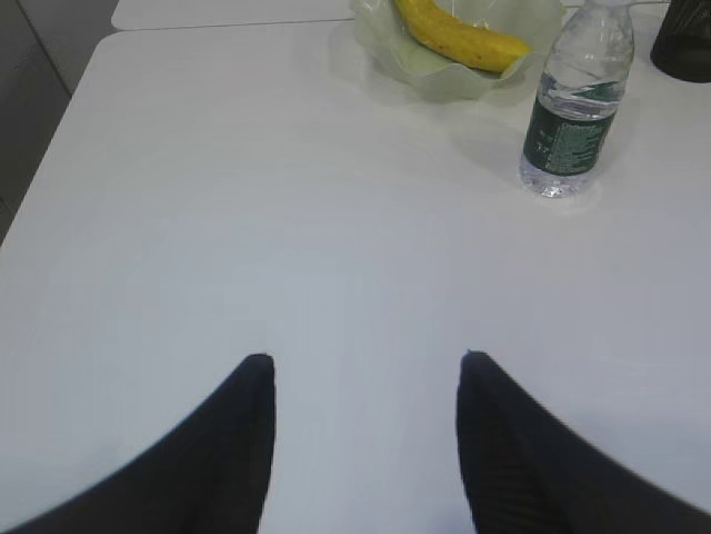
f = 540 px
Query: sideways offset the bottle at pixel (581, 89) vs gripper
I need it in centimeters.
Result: 15.3 centimeters to the right
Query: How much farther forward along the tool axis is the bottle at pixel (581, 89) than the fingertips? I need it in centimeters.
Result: 29.9 centimeters
